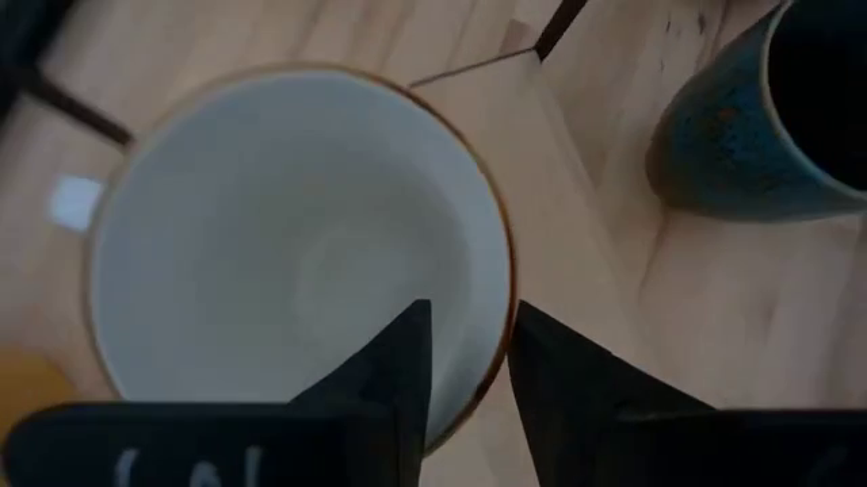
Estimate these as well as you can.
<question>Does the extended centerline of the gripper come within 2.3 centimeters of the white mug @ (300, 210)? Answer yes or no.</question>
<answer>No.</answer>
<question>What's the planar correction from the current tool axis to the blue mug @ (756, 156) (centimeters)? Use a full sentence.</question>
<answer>To center the blue mug @ (756, 156) on the tool axis, the gripper moves 12.3 centimeters to the right and 3.0 centimeters up.</answer>
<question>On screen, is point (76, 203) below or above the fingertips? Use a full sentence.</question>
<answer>In the camera image, point (76, 203) is above the fingertips.</answer>
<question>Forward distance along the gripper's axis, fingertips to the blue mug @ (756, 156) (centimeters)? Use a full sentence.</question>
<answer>The forward distance from the fingertips along the tool axis to the blue mug @ (756, 156) is 8.7 centimeters.</answer>
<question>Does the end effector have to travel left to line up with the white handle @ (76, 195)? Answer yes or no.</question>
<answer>Yes.</answer>
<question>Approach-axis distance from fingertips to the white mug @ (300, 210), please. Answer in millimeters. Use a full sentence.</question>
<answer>The forward distance from the fingertips along the tool axis to the white mug @ (300, 210) is 26 millimeters.</answer>
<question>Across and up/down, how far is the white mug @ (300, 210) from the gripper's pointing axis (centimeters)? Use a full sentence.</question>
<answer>To line the gripper up with the white mug @ (300, 210) in its own frame, it should move 5.0 centimeters to the left and 2.2 centimeters up.</answer>
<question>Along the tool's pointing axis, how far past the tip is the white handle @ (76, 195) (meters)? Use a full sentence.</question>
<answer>Depth-wise, along the approach, the white handle @ (76, 195) lies in front of the fingers by 0.135 meters.</answer>
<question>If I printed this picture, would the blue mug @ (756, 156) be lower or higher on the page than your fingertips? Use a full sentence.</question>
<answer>The blue mug @ (756, 156) is higher in the picture.</answer>
